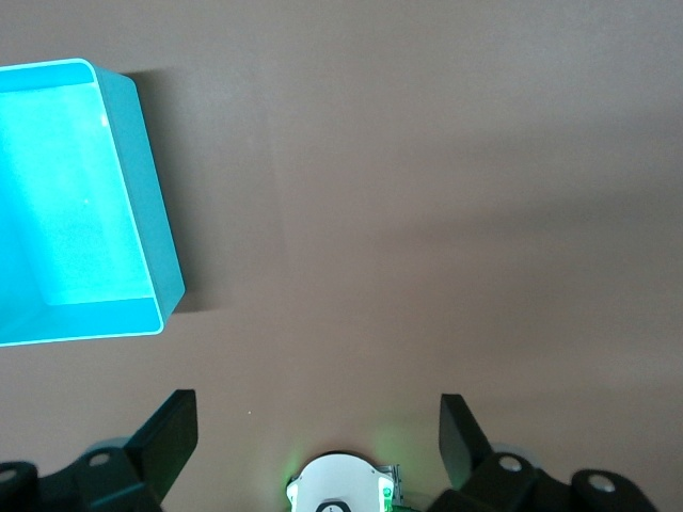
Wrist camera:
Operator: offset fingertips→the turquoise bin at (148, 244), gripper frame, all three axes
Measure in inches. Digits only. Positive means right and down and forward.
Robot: -9.2, -2.0, 13.8
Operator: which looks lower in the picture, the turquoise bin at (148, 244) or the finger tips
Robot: the finger tips
